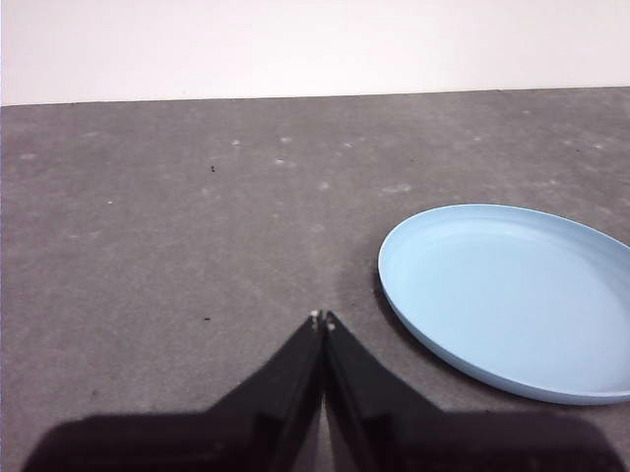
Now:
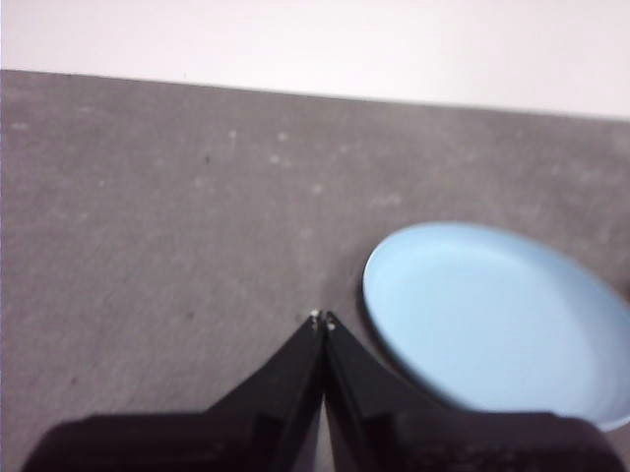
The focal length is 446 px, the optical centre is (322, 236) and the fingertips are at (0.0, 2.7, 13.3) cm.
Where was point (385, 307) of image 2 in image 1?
[402, 291]
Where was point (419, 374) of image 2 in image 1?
[445, 355]
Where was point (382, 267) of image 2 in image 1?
[396, 254]
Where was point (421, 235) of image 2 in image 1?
[434, 219]
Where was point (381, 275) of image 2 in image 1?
[396, 261]
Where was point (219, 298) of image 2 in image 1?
[234, 299]
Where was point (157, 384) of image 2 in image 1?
[178, 389]
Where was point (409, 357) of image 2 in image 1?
[431, 340]
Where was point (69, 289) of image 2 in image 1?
[84, 305]
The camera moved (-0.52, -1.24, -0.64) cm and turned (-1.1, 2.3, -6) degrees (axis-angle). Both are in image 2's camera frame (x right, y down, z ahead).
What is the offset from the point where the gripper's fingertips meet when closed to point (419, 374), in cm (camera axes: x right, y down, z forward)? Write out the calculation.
Same point in image 1: (445, 355)
Lens distortion: small
Corrected for the turn = (445, 355) rotated by (1.1, -2.3, 6) degrees = (413, 356)
Disparity in y = 356 - 374 = -18 px
Pixels from centre = 356 - 236 = 120 px
Depth = (focal length · move down - pixels from centre · move ahead) / disparity = (446 · (-1.24) - 120 · (-0.64)) / (-18) = (-553.04 - (-76.8)) / (-18) = -476.24 / (-18) = 26.5 cm
Right of the camera = (x - centre x) · depth / focal length = (419 - 322) · 26.5 / 446 = 5.8 cm
Down from the camera = (y - centre y) · depth / focal length = (374 - 236) · 26.5 / 446 = 8.2 cm
Offset = (right, down, depth) - fingertips = (5.8, 8.2, 26.5) - (0.0, 2.7, 13.3) = (5.8, 5.5, 13.2) cm
Would closing now pinch that exact spot? no
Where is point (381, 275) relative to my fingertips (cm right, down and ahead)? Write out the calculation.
Same point in image 1: (396, 261)
Lens distortion: small
Corrected for the turn = (396, 261) rotated by (1.1, -2.3, 6) degrees = (375, 259)
Disparity in y = 259 - 275 = -16 px
Pixels from centre = 259 - 236 = 23 px
Depth = (focal length · move down - pixels from centre · move ahead) / disparity = (446 · (-1.24) - 23 · (-0.64)) / (-16) = (-553.04 - (-14.72)) / (-16) = -538.32 / (-16) = 33.6 cm
Right of the camera = (x - centre x) · depth / focal length = (381 - 322) · 33.6 / 446 = 4.4 cm
Down from the camera = (y - centre y) · depth / focal length = (275 - 236) · 33.6 / 446 = 2.9 cm
Offset = (right, down, depth) - fingertips = (4.4, 2.9, 33.6) - (0.0, 2.7, 13.3) = (4.4, 0.2, 20.3) cm
Would closing now pinch that exact spot? no
